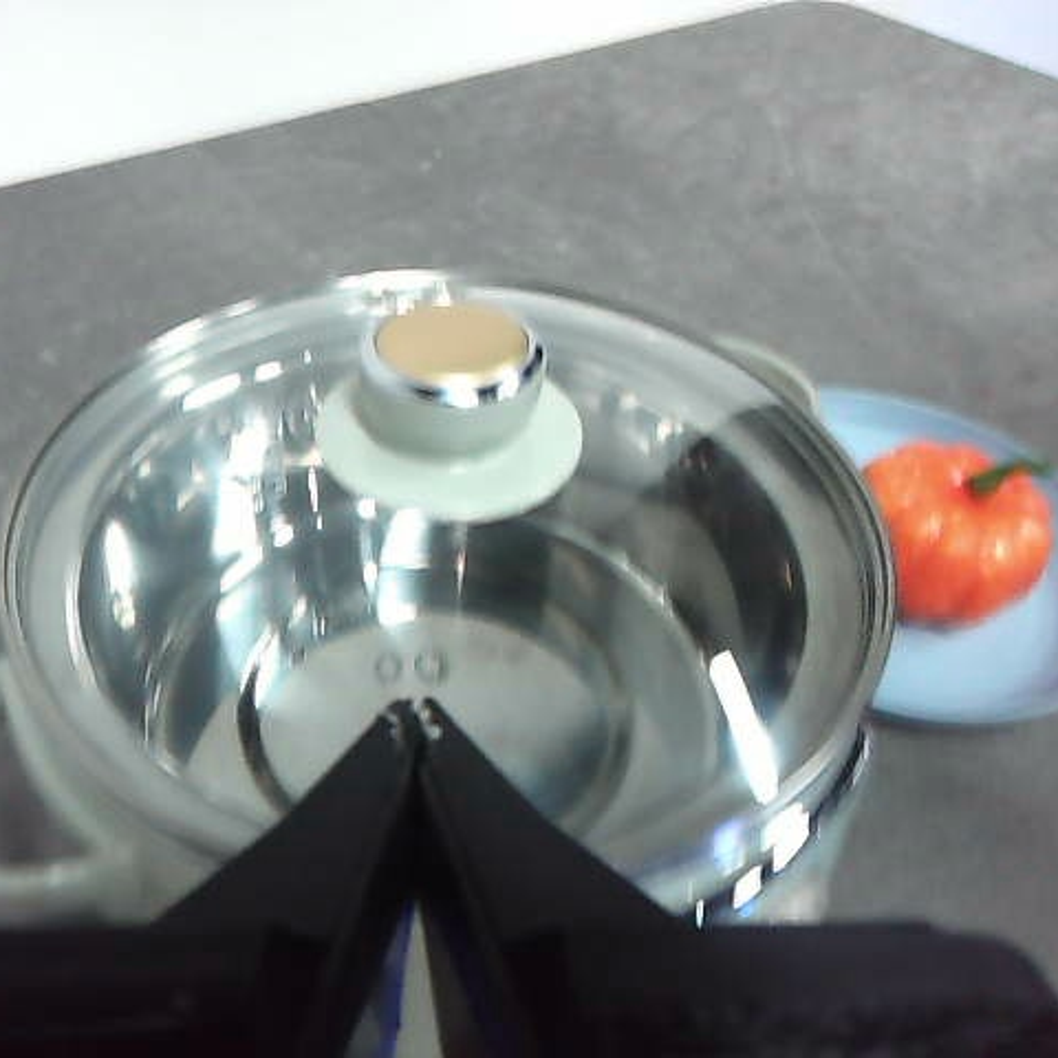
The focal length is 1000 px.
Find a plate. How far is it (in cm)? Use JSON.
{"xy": [1026, 662], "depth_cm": 41.0}
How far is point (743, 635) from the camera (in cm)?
29.7
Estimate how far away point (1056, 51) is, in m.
1.425
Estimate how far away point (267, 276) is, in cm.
64.5
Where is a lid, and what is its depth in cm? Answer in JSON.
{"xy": [649, 616], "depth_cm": 32.6}
